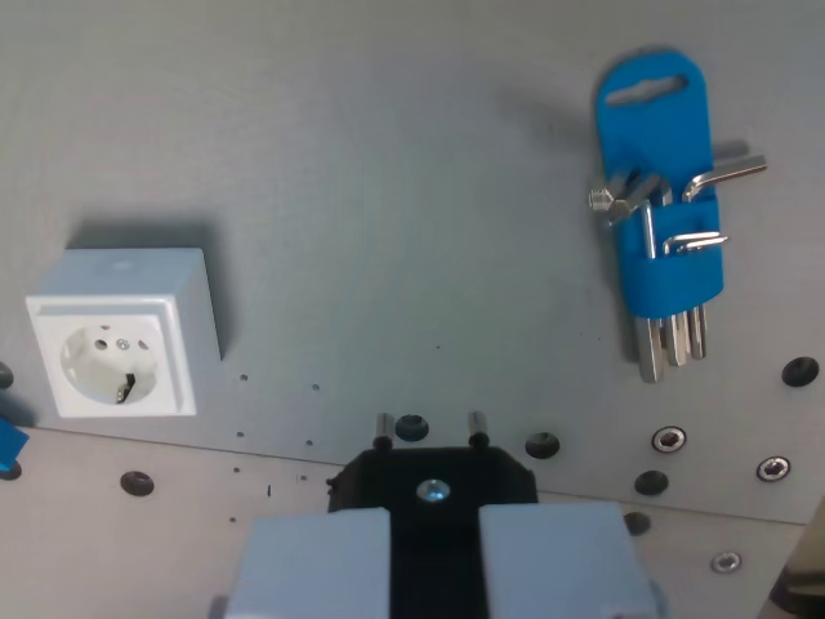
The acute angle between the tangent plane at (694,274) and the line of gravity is 68°.
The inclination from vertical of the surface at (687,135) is 82°.
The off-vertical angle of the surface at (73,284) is 2°.
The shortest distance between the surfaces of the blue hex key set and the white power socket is 16.7 cm.
